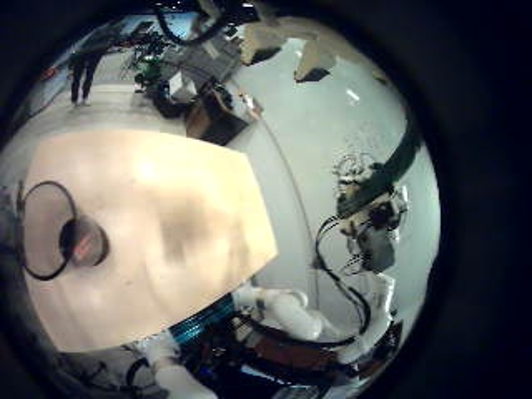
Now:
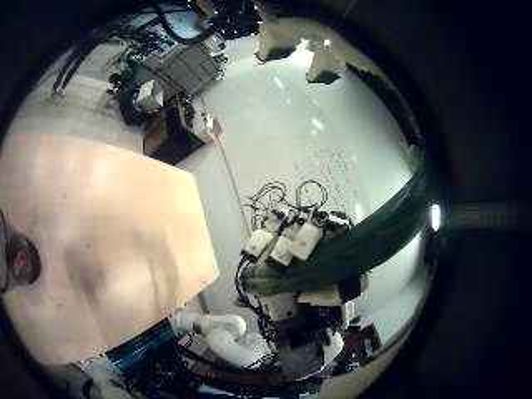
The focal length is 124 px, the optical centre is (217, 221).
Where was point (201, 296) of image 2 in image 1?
[252, 277]
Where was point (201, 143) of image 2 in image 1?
[245, 124]
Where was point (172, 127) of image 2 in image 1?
[212, 113]
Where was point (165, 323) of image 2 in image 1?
[228, 297]
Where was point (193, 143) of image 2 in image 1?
[237, 125]
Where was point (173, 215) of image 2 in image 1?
[233, 193]
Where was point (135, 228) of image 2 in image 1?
[202, 206]
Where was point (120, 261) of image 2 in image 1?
[191, 236]
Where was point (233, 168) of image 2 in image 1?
[282, 145]
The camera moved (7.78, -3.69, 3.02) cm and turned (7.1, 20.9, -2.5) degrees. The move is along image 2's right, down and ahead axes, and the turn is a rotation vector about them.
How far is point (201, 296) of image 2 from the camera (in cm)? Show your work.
In image 1: (252, 277)
Lens distortion: too large to triangulate
Depth ≈ 148.5 cm
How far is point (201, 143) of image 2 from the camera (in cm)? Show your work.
In image 1: (245, 124)
Lens distortion: too large to triangulate
Depth ≈ 142.5 cm
